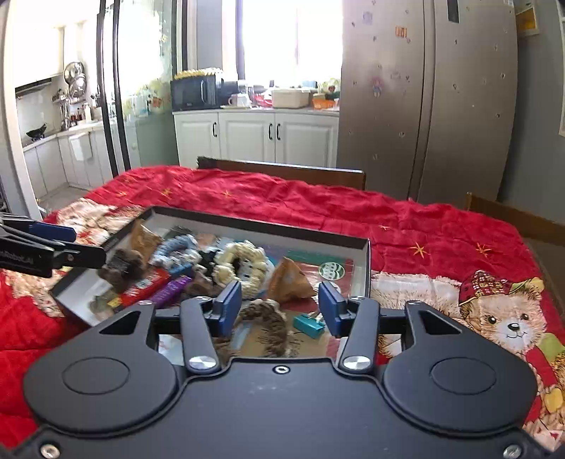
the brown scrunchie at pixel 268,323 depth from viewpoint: 22.2 centimeters
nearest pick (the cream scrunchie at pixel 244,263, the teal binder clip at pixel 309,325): The teal binder clip
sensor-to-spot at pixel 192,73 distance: 172.4 centimeters
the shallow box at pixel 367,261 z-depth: 27.3 centimeters
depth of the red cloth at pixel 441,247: 33.3 centimeters
